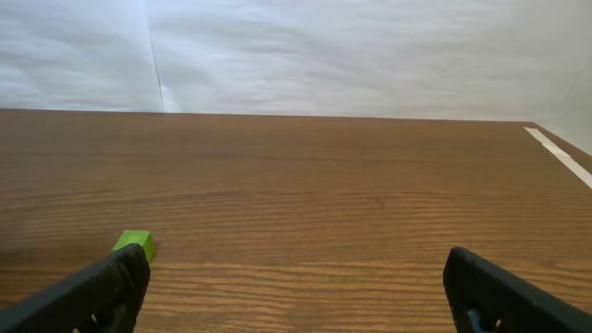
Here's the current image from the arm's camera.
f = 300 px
Query: Would the gripper still be short of the green cube after advancing 83 millimetres in the direction it points? Answer yes or no.
Result: Yes
Query: For alignment with the green cube, what lateral step should the arm take? Answer in a sentence.
Result: Compared with the fingertips, the green cube sits off to the side by 167 millimetres to the left.
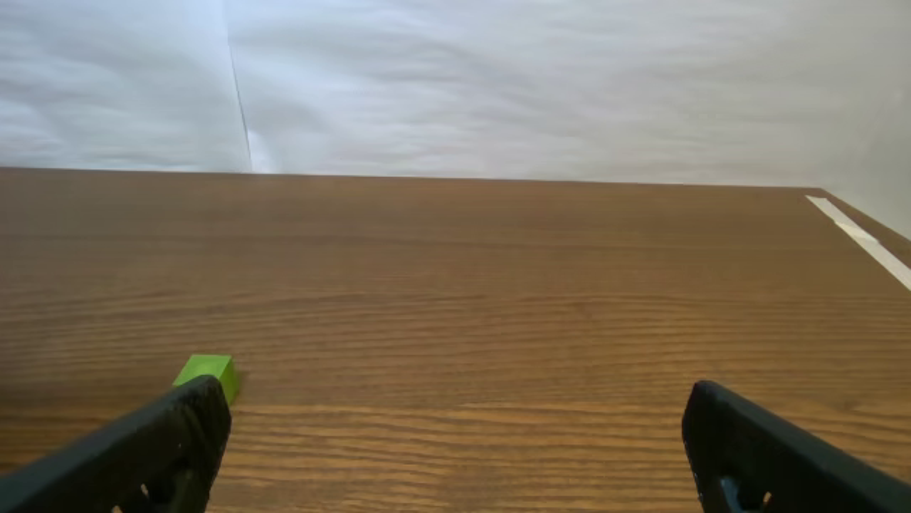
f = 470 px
Query: Would the gripper still be short of the green cube after advancing 100 millimetres in the direction it points? Answer yes or no.
Result: Yes
Query: For alignment with the green cube, what lateral step should the arm take? Answer in a sentence.
Result: Compared with the fingertips, the green cube sits off to the side by 167 millimetres to the left.
